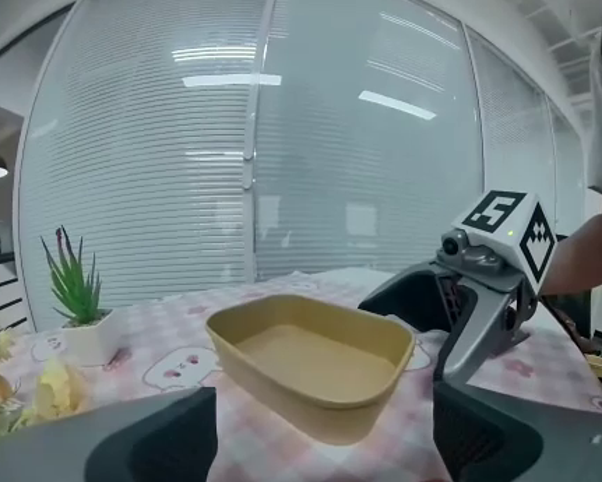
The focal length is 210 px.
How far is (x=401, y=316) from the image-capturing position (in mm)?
219

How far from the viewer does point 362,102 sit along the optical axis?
76.0 cm

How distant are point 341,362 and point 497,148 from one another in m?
1.445

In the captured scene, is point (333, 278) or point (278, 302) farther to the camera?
point (333, 278)

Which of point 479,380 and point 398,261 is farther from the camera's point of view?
point 398,261

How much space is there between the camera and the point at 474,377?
0.128 meters

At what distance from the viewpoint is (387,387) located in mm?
91

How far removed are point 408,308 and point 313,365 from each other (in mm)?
129

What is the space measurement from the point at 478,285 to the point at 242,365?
0.649 feet

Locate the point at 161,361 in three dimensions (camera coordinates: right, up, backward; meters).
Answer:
(-0.149, -0.114, -0.178)

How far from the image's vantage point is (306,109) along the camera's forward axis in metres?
0.732

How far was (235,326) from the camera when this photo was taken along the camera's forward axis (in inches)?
8.12

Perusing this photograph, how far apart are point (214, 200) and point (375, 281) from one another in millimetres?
566

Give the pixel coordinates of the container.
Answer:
[312, 354]

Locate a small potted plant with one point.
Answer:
(76, 301)

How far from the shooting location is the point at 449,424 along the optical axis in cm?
6.2

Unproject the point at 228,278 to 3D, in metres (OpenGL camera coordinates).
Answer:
(-0.250, -0.122, -0.708)

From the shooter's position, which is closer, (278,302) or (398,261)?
(278,302)

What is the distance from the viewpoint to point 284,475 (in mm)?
70
